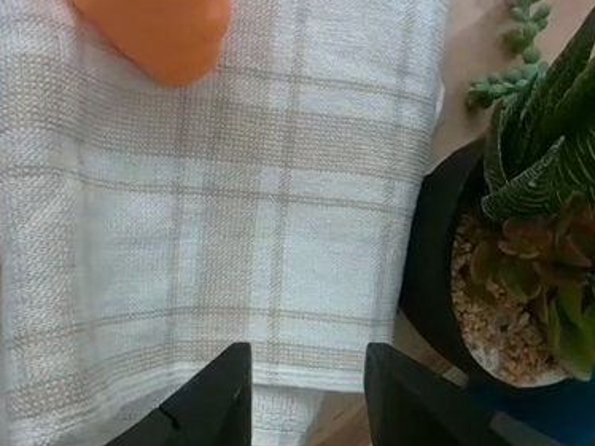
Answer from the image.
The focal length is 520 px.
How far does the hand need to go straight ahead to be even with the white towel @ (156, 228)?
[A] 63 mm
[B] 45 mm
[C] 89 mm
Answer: A
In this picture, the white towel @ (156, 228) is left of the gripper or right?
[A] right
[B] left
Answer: B
